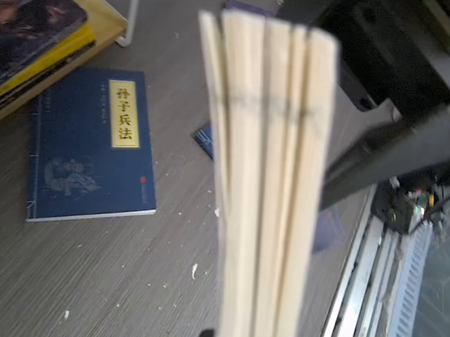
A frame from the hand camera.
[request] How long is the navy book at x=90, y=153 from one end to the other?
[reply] Best guess, 0.183 m.
